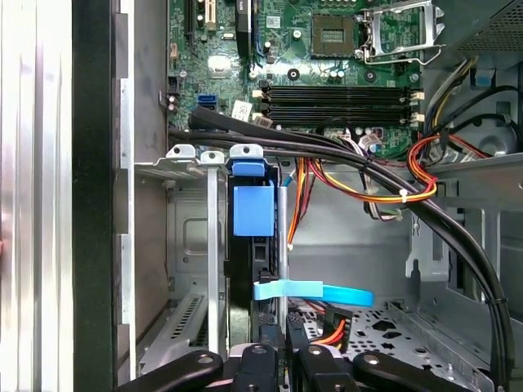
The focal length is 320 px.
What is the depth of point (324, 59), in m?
0.311
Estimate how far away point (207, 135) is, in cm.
24.5
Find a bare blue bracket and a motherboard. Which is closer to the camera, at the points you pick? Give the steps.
Bare blue bracket: pixel (300, 289), depth ≈ 16.2 cm
Motherboard: pixel (279, 64), depth ≈ 31.0 cm
Depths: 16.2 < 31.0
Closer: bare blue bracket
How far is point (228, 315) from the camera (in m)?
0.174
